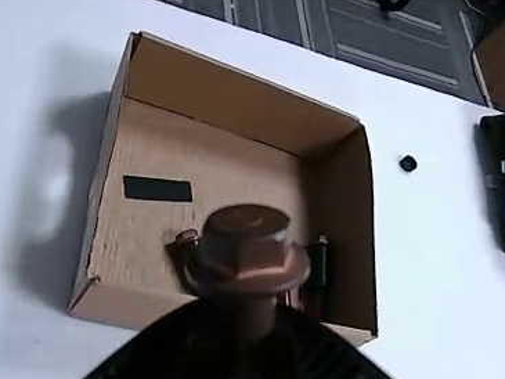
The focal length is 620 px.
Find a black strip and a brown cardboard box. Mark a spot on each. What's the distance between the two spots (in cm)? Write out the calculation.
Black strip: pixel (141, 187), depth ≈ 45.9 cm
Brown cardboard box: pixel (190, 118), depth ≈ 51.0 cm
Offset in the image plane ≈ 6.6 cm
Depth offset = 51.0 - 45.9 = 5.1 cm
Total distance = √(offset in the image plane² + depth offset²) = √(6.6² + 5.1²) = 8.3 cm
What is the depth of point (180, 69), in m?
0.46
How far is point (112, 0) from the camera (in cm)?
53.9
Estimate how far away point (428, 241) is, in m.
0.59
